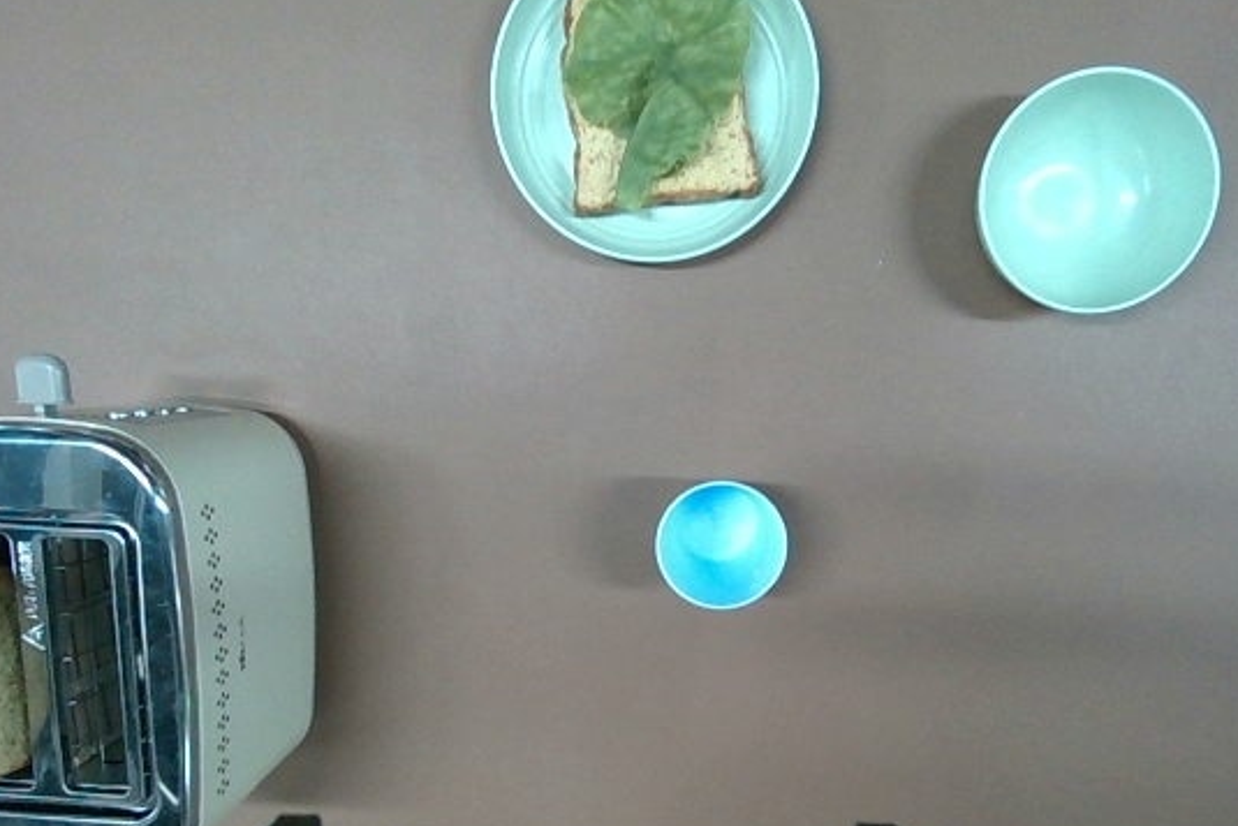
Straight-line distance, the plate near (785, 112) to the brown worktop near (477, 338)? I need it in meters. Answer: 0.241 m.
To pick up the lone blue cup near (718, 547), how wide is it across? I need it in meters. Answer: 0.081 m.
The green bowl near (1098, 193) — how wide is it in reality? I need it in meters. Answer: 0.136 m.
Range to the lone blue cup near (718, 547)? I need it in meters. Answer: 0.597 m.
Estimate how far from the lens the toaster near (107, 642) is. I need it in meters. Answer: 0.491 m.
